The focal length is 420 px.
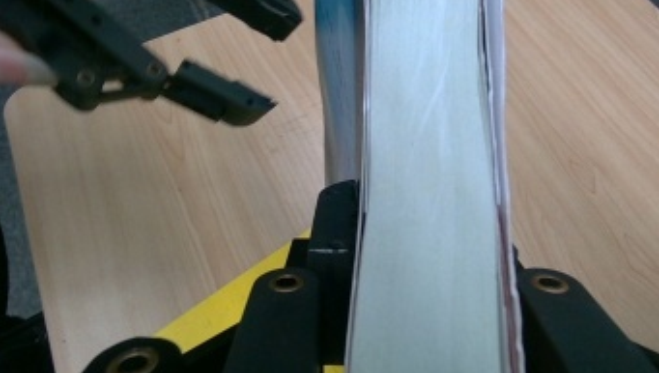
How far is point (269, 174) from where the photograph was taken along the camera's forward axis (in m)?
0.344

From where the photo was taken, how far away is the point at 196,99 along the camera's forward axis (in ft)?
0.561

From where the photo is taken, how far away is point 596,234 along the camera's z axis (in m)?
0.305

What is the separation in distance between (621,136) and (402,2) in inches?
13.39

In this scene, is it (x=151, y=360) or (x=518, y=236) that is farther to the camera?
(x=518, y=236)

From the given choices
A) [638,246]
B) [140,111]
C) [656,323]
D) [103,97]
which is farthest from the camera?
[140,111]

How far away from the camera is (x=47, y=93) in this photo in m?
0.391

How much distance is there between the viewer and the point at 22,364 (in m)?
0.355

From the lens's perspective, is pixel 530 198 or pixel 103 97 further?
pixel 530 198

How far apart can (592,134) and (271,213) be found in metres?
0.275

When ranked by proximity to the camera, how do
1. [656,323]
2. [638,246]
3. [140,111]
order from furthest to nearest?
1. [140,111]
2. [638,246]
3. [656,323]

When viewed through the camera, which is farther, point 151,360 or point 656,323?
point 656,323

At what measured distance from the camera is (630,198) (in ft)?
1.031

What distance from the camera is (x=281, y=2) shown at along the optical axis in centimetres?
18.8

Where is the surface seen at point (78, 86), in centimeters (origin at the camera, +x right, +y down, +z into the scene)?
(-8.2, -3.3, 14.3)

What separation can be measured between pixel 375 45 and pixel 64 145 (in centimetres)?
36.2

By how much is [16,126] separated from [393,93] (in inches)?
16.06

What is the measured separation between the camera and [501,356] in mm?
61

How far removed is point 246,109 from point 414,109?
104 mm

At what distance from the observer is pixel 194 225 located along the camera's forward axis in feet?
1.085

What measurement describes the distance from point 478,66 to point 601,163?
315 millimetres

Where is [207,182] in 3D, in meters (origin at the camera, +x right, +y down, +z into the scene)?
(-0.097, -0.003, 0.345)

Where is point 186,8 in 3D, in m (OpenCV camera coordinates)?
(-0.410, -0.513, 1.241)
